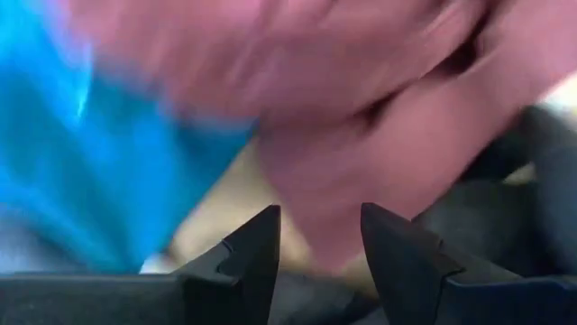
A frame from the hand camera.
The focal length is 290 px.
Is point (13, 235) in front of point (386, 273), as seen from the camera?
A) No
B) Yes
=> A
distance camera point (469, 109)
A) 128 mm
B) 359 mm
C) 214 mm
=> A
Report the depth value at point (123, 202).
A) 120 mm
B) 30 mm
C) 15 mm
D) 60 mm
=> A
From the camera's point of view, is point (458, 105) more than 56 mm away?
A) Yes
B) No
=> A
